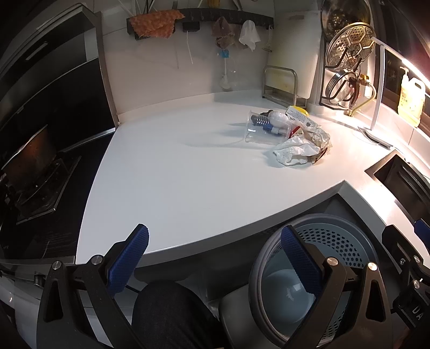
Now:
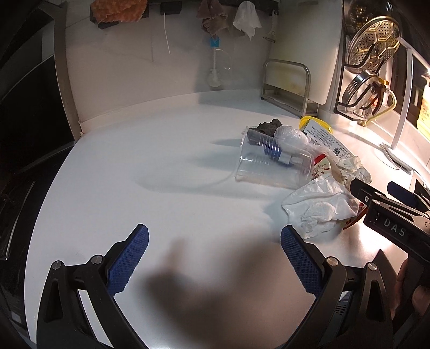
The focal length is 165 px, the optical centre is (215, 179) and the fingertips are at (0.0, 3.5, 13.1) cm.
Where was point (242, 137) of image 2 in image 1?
[247, 118]
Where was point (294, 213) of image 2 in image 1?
[279, 153]
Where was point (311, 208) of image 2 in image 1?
[288, 149]
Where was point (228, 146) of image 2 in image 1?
[239, 126]
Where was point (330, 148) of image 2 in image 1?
[303, 122]
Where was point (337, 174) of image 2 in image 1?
[308, 136]
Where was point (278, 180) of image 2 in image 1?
[272, 142]
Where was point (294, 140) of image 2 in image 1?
[279, 118]
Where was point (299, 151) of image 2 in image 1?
[283, 124]
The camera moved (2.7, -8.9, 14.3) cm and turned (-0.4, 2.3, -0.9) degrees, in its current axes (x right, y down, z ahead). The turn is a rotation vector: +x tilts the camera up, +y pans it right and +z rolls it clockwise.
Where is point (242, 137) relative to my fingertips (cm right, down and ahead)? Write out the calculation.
In image 1: (247, 118)
Lens distortion: too large to triangulate
Depth by eye ≈ 30.9 cm
Right of the camera ≈ 5.2 cm
Down from the camera ≈ -8.1 cm
From the fingertips = (right, down, depth) - fingertips = (5.2, -8.1, 30.9) - (0.0, 3.5, 13.1) = (5.2, -11.6, 17.8) cm
Would closing now pinch that exact spot? no
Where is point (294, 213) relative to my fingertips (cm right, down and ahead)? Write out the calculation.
In image 1: (279, 153)
Lens distortion: too large to triangulate
Depth by eye ≈ 16.6 cm
Right of the camera ≈ 8.8 cm
Down from the camera ≈ 3.8 cm
From the fingertips = (right, down, depth) - fingertips = (8.8, 3.8, 16.6) - (0.0, 3.5, 13.1) = (8.8, 0.3, 3.5) cm
Would closing now pinch that exact spot? no
